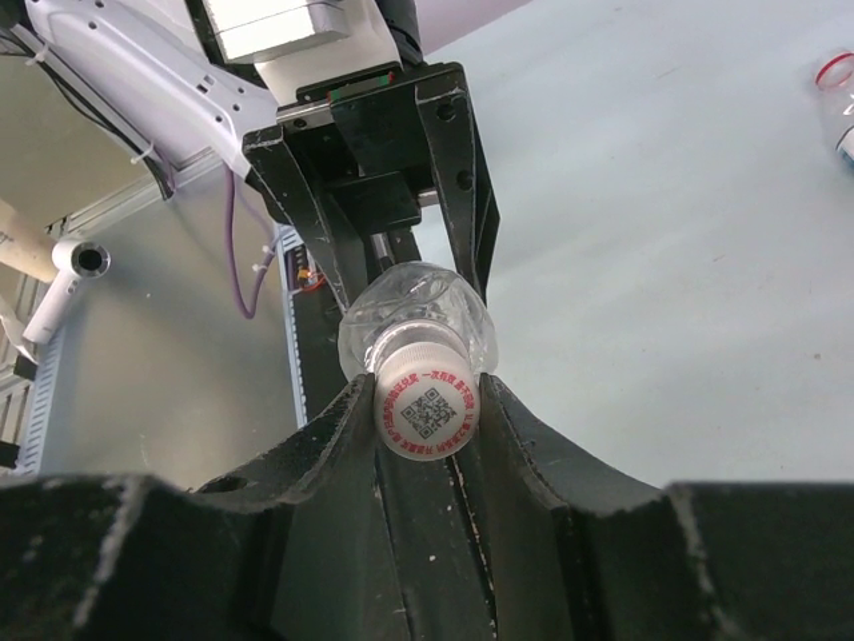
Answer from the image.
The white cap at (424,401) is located 1.7 cm from the end effector's fingertips.
